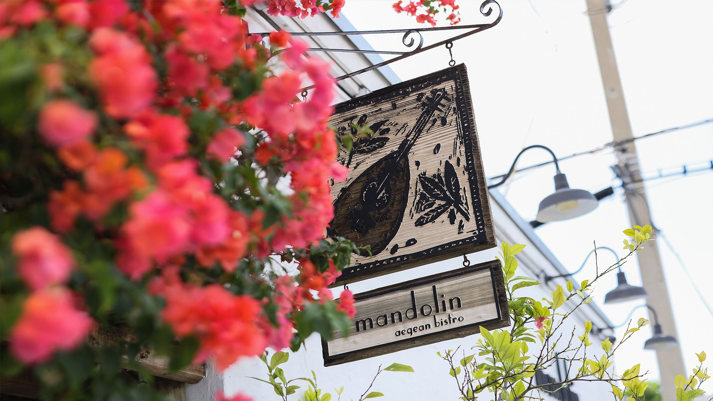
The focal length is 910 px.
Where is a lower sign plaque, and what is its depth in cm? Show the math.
Pixel: (423, 313)
Opposite edges: (321, 346), (504, 286)
Span in the image = √((504 - 321)² + (346 - 286)²) = 193 px
Actual span ≈ 80.8 cm
Distance = focal length × actual span / span in the image = 910 × 80.8 / 193 = 381.0 cm
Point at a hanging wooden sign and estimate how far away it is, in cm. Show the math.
Pixel: (411, 175)
Opposite edges: (398, 269), (428, 75)
Span in the image = √((428 - 398)² + (269 - 75)²) = 196 px
Actual span ≈ 87.1 cm
Distance = focal length × actual span / span in the image = 910 × 87.1 / 196 = 404.4 cm
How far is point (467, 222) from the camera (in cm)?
380.9
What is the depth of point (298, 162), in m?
2.621
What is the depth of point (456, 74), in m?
4.050
